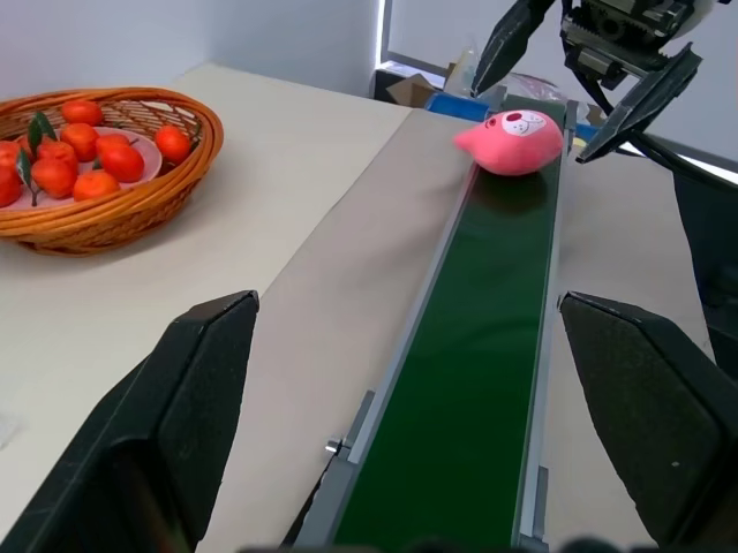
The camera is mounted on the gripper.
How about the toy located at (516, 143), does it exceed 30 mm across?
yes

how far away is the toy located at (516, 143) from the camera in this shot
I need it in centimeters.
40.8 cm from the camera.

